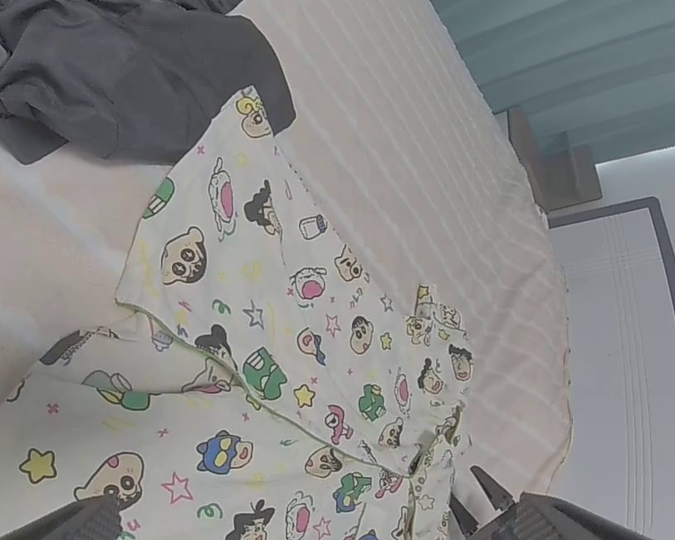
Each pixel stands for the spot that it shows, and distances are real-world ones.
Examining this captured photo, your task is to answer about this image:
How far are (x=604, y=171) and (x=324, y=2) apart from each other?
61.31 inches

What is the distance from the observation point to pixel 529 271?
1010mm

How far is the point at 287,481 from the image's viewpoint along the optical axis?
0.359 meters

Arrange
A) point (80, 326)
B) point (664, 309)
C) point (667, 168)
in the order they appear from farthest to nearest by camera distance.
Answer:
point (667, 168)
point (664, 309)
point (80, 326)

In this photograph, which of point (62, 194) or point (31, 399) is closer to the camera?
point (31, 399)

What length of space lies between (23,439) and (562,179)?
1.830 m

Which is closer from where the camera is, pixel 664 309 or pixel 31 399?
pixel 31 399

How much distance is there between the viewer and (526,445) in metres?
0.808

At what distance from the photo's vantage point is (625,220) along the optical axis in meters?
1.434

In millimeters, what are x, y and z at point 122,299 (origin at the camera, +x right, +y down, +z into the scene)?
(-147, 19, 274)

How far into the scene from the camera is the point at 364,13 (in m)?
0.719

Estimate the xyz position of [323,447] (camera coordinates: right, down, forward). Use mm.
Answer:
(-13, 177, 410)

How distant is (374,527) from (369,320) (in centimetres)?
24.6

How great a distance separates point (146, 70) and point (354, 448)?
407 mm

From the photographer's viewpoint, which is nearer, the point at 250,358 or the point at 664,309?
the point at 250,358

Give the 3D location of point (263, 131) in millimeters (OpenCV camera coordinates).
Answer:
(-68, -128, 386)

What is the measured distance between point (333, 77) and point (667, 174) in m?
1.585

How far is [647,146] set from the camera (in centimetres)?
159.8

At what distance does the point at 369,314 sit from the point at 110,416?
0.339 m

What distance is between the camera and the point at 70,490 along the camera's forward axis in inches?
8.82

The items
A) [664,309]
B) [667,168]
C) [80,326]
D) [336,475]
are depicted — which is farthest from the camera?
[667,168]

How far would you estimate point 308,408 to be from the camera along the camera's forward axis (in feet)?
1.342

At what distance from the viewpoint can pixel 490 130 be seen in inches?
47.86
